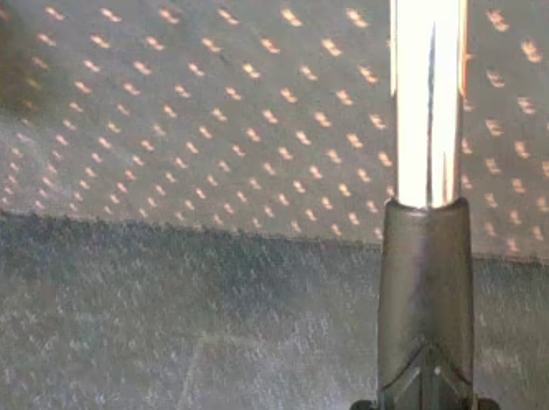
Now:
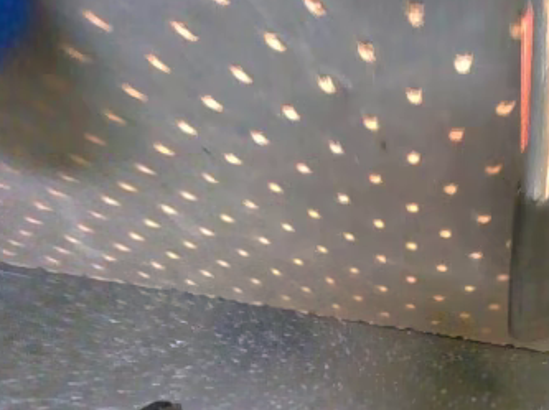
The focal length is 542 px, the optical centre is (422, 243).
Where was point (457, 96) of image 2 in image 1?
[254, 12]
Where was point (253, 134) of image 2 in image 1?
[136, 64]
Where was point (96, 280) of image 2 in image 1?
[74, 219]
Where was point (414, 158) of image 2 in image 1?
[250, 70]
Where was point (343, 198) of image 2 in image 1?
[219, 114]
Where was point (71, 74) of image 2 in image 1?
[2, 29]
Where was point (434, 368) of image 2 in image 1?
[339, 268]
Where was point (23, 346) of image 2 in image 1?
[21, 273]
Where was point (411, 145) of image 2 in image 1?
[243, 59]
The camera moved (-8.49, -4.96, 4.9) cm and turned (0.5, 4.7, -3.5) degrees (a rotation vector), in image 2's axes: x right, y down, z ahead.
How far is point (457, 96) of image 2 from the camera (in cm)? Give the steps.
Match in image 1: (254, 12)
Lens distortion: small
With the camera's turn undone = (254, 12) rotated by (-0.5, -4.7, 3.5) degrees = (220, 0)
Shift in x = 220 - 457 = -237 px
Pixels from centre = 220 - 422 = -202 px
Depth = (focal length · move right - pixels from centre · move ahead) / shift = (542 · (-8.49) - (-202) · 4.9) / (-237) = (-4601.58 - (-989.8)) / (-237) = -3611.78 / (-237) = 15.2 cm
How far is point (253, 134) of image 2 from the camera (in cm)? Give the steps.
Match in image 1: (136, 64)
Lens distortion: small
With the camera's turn undone = (136, 64) rotated by (-0.5, -4.7, 3.5) degrees = (90, 42)
Shift in x = 90 - 253 = -163 px
Pixels from centre = 90 - 422 = -332 px
Depth = (focal length · move right - pixels from centre · move ahead) / shift = (542 · (-8.49) - (-332) · 4.9) / (-163) = (-4601.58 - (-1626.8)) / (-163) = -2974.78 / (-163) = 18.3 cm
